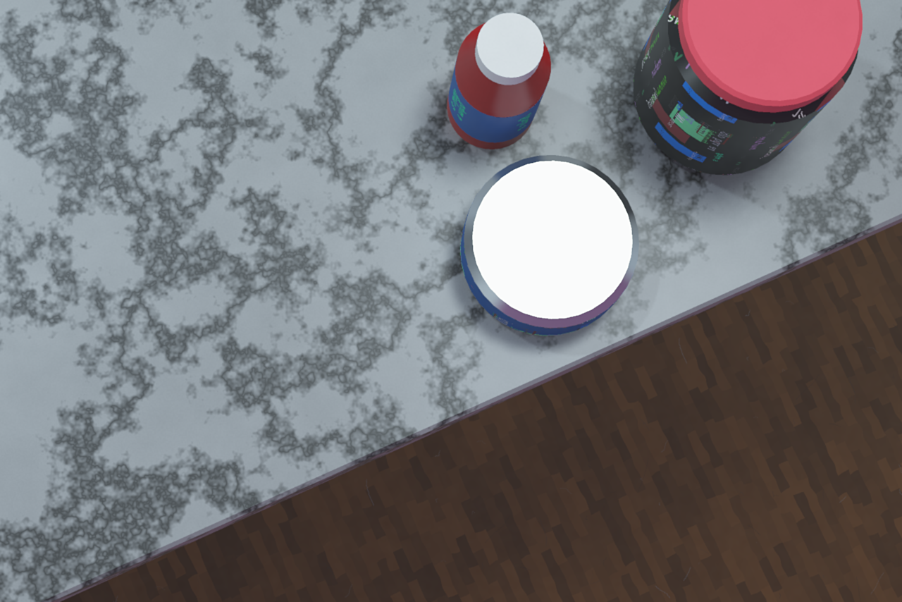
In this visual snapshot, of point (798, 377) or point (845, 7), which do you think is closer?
point (845, 7)

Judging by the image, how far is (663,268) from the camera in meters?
1.029

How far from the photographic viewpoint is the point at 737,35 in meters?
0.913

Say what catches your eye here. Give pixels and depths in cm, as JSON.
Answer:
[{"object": "bottle", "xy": [498, 82], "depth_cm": 93.6}]

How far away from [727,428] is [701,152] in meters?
0.832

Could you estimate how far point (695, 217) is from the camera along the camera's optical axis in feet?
3.393

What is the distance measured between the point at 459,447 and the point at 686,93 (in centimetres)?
87.9

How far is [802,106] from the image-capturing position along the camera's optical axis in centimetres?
92.1

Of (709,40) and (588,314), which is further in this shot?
(588,314)

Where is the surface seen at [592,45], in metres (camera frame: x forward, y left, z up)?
(1.045, -0.072, 0.129)

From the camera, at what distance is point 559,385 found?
70.77 inches

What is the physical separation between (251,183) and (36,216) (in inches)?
4.20

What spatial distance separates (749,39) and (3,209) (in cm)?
37.3

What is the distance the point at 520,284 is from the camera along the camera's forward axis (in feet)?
3.240

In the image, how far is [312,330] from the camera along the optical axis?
3.325ft

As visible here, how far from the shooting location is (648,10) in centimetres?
105.0

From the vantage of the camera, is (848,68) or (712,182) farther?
(712,182)

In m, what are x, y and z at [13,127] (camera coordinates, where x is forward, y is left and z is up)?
(1.020, 0.216, 0.086)
